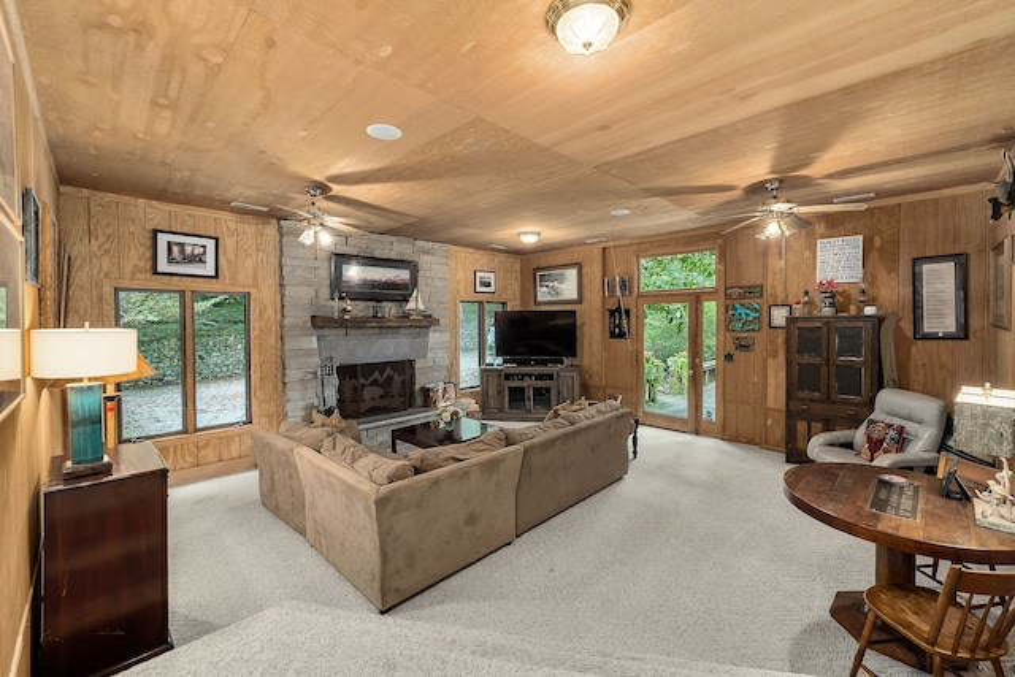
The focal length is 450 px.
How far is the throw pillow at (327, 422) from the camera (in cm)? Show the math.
Edges: (311, 416), (347, 423)
True size ≈ 30.3 cm
Size in pixels = √((347 - 311)² + (423 - 416)²) = 37 px
Depth = focal length · true size / size in pixels = 450 · 30.3 / 37 = 368.5 cm
